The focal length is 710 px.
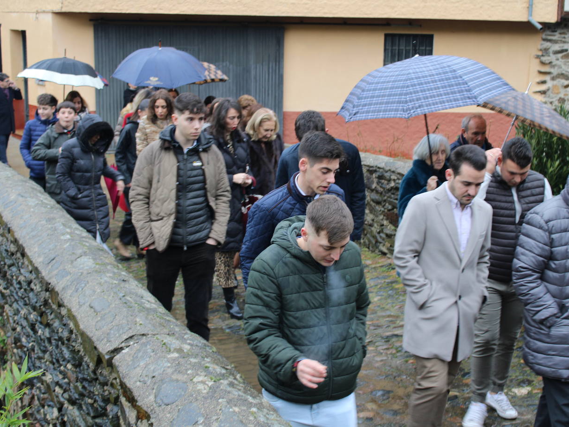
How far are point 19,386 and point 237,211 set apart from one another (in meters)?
2.52

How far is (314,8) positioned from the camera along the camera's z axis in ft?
54.1

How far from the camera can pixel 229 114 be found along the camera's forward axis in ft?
20.9

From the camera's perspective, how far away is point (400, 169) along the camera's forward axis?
27.8 ft

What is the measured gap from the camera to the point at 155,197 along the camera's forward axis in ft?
17.0

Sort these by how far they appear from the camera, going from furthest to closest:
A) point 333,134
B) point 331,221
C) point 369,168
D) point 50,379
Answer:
1. point 333,134
2. point 369,168
3. point 50,379
4. point 331,221

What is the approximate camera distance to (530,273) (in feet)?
13.2

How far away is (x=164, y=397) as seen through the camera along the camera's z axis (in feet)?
9.06

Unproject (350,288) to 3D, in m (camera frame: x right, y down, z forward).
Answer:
(0.31, 0.35, 3.34)

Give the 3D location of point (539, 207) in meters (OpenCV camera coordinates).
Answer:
(1.49, -0.04, 4.13)

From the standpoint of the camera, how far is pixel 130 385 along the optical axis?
2928 mm

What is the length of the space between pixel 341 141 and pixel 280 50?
11.9m

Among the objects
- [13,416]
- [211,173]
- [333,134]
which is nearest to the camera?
[13,416]

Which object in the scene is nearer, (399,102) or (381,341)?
(399,102)

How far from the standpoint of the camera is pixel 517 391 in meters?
5.20

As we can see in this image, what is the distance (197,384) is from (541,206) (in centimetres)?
237

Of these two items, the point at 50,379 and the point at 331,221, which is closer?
the point at 331,221

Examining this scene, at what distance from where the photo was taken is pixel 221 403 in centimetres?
268

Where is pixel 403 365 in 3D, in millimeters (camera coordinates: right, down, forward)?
(954, 1221, 5716)

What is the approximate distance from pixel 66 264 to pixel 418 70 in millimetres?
2775

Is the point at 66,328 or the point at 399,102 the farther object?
the point at 399,102

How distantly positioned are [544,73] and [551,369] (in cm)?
1518

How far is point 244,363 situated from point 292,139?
12.7m
